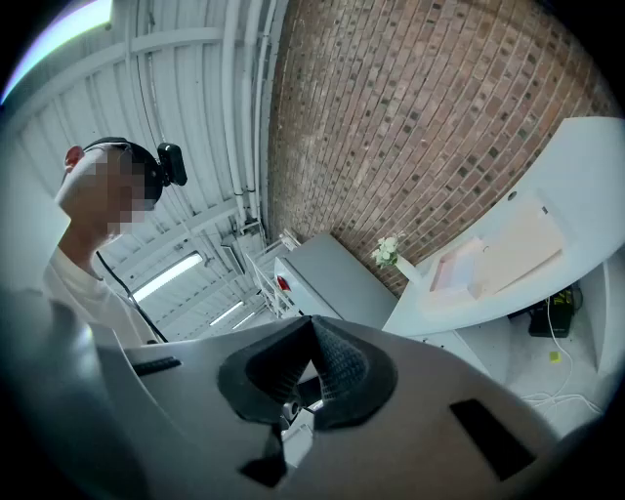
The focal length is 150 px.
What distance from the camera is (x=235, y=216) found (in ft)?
6.899

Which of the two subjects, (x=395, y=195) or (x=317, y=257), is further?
(x=317, y=257)

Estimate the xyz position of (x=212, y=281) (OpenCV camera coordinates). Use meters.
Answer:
(-2.506, 0.880, 3.190)

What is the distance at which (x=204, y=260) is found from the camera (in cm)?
209.3

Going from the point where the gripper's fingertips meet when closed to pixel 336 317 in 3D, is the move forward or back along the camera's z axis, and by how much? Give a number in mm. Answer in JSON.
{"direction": "forward", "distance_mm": 859}

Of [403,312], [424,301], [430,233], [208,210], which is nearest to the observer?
[424,301]

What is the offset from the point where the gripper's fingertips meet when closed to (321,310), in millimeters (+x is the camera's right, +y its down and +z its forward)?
(63, 406, 906)

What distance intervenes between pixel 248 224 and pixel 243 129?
137.7 cm

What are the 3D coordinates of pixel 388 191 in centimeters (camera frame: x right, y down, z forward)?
(47.2, -34.6, 85.5)

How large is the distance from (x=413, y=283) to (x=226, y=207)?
7.602ft

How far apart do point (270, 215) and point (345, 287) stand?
5.546 feet

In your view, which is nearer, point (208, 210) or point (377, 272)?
point (377, 272)

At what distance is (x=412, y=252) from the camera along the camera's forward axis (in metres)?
0.935

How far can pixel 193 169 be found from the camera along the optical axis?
1.303 metres

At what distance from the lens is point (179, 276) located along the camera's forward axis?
7.524 ft

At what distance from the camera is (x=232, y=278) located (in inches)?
134.68

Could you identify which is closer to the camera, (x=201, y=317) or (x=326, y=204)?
(x=326, y=204)

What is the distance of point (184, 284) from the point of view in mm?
2513

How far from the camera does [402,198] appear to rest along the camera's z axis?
0.809m

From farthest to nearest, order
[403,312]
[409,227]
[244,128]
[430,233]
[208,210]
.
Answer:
1. [208,210]
2. [244,128]
3. [409,227]
4. [430,233]
5. [403,312]

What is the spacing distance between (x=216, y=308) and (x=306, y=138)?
496.4 centimetres

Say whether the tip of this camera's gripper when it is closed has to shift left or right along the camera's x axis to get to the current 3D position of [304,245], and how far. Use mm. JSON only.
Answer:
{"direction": "left", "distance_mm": 74}

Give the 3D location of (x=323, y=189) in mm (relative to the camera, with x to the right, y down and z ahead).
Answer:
(85, -488, 1236)

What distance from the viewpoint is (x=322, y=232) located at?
1.371 m

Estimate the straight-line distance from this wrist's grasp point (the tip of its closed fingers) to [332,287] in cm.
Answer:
102.4

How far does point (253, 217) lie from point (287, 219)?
54.9 cm

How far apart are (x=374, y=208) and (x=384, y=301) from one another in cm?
75.2
